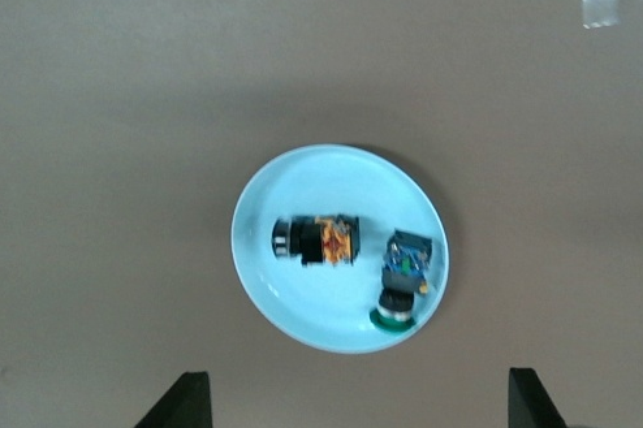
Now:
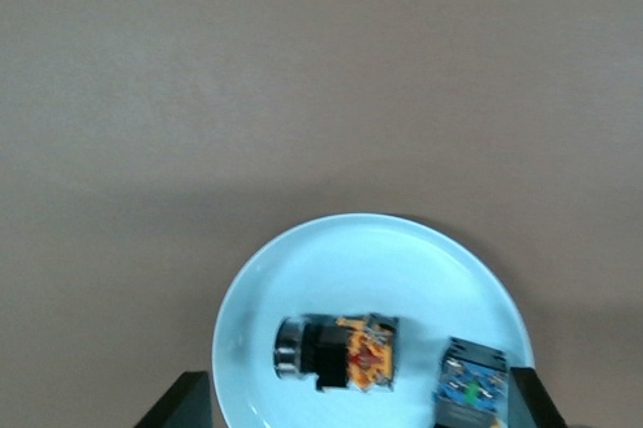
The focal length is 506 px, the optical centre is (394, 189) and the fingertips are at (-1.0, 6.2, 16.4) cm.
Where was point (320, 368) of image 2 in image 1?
[304, 251]
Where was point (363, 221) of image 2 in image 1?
[333, 150]
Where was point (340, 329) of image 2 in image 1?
[316, 225]
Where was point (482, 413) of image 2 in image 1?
[414, 279]
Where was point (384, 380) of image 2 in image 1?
[347, 258]
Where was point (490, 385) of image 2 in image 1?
[418, 261]
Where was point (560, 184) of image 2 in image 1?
[471, 120]
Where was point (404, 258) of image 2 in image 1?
[361, 175]
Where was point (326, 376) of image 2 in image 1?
[308, 256]
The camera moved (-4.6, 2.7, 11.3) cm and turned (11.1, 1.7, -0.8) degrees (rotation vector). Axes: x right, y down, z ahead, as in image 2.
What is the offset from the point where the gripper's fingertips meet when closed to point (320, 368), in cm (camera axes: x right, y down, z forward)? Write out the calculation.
Match in image 1: (304, 251)
Lens distortion: small
With the camera's turn undone = (304, 251) rotated by (-11.1, -1.7, 0.8) degrees = (282, 353)
Disparity in x = 282 - 320 = -38 px
Pixels from centre = 282 - 394 = -112 px
Depth = (focal length · move right - pixels from centre · move ahead) / disparity = (506 · (-4.6) - (-112) · 11.3) / (-38) = (-2327.6 - (-1265.6)) / (-38) = -1062 / (-38) = 27.9 cm
Right of the camera = (x - centre x) · depth / focal length = (320 - 394) · 27.9 / 506 = -4.1 cm
Down from the camera = (y - centre y) · depth / focal length = (368 - 189) · 27.9 / 506 = 9.9 cm
Offset = (right, down, depth) - fingertips = (-4.1, 9.9, 27.9) - (-1.0, 6.2, 16.4) = (-3.1, 3.7, 11.5) cm
Between the fingers? no
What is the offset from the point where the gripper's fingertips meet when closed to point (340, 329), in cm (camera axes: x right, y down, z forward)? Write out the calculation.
Match in image 1: (316, 225)
Lens distortion: small
With the camera's turn undone = (316, 225) rotated by (-11.1, -1.7, 0.8) degrees = (296, 325)
Disparity in x = 296 - 340 = -44 px
Pixels from centre = 296 - 394 = -98 px
Depth = (focal length · move right - pixels from centre · move ahead) / disparity = (506 · (-4.6) - (-98) · 11.3) / (-44) = (-2327.6 - (-1107.4)) / (-44) = -1220.2 / (-44) = 27.7 cm
Right of the camera = (x - centre x) · depth / focal length = (340 - 394) · 27.7 / 506 = -3.0 cm
Down from the camera = (y - centre y) · depth / focal length = (329 - 189) · 27.7 / 506 = 7.7 cm
Offset = (right, down, depth) - fingertips = (-3.0, 7.7, 27.7) - (-1.0, 6.2, 16.4) = (-2.0, 1.5, 11.3) cm
Between the fingers? no
